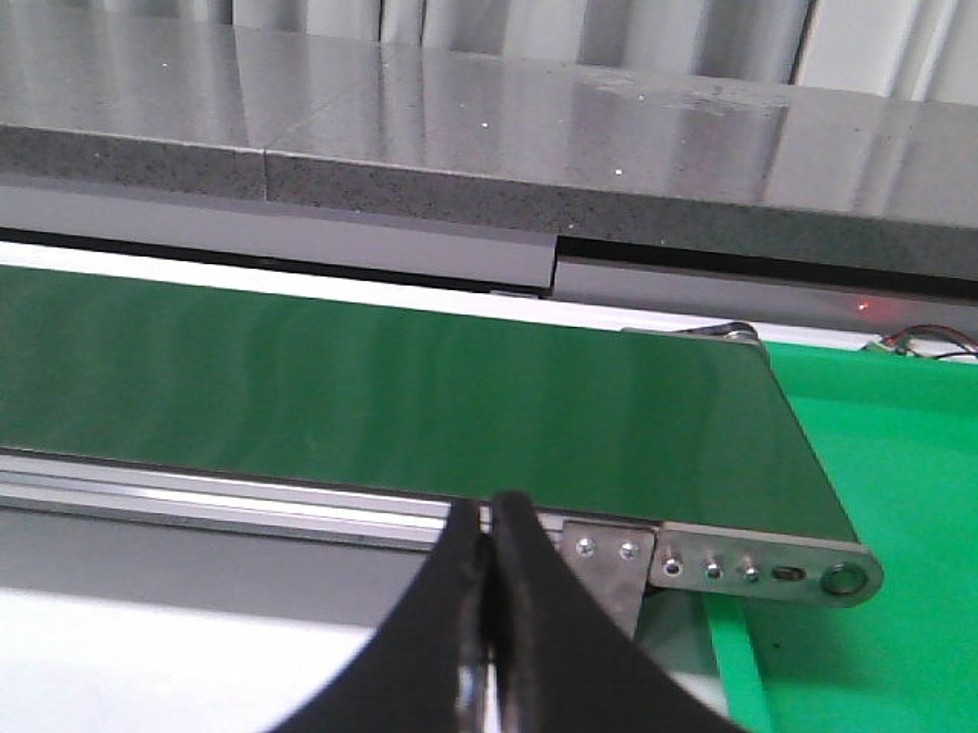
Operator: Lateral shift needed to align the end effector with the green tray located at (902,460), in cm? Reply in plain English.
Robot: Relative to the jaws, the side-to-side position of the green tray located at (902,460) is 23.9cm right.
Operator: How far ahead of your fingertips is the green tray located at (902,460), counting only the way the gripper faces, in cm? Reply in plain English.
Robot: The remaining forward travel before the fingers are even with the green tray located at (902,460) is 29.6cm.
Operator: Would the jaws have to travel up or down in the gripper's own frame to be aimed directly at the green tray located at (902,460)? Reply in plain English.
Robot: In the end effector's frame, the vertical direction toward the green tray located at (902,460) is down.
